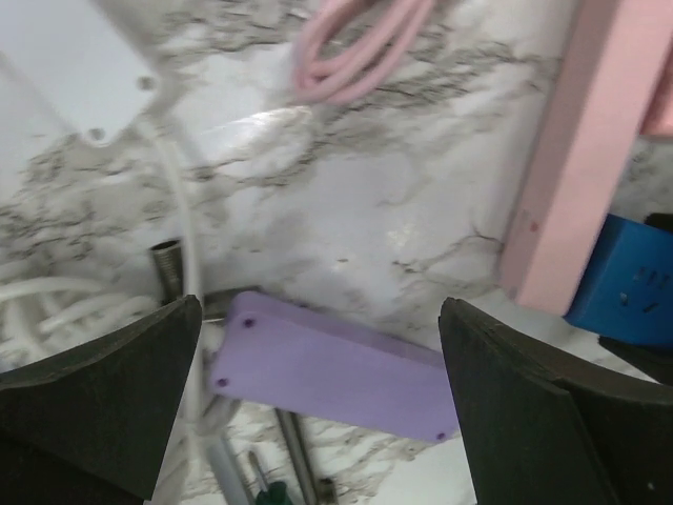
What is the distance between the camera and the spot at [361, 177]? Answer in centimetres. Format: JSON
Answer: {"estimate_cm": 24.1}
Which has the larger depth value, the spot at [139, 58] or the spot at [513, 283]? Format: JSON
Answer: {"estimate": "spot at [513, 283]"}
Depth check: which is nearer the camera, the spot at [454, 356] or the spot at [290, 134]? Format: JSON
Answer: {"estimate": "spot at [454, 356]"}
